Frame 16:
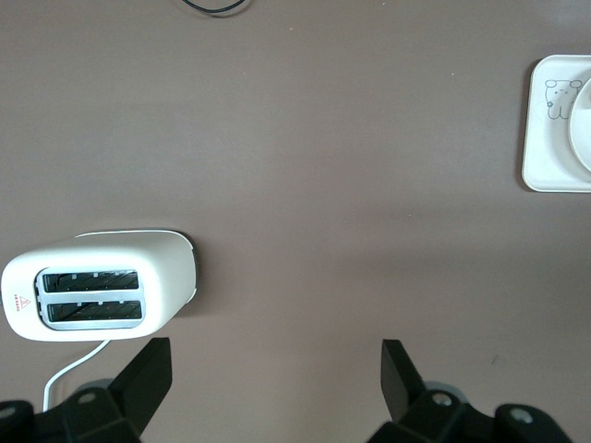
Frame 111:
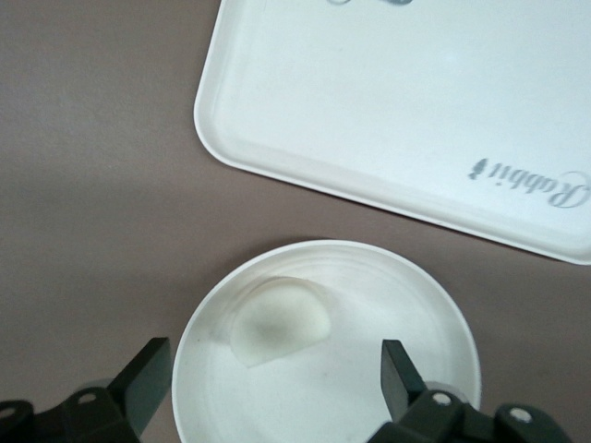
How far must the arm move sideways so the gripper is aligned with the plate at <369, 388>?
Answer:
Right: 2.3 in
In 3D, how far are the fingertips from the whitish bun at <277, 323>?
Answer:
Approx. 2.5 in
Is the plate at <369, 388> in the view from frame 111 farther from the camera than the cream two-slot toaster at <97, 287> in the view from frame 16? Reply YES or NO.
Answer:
NO
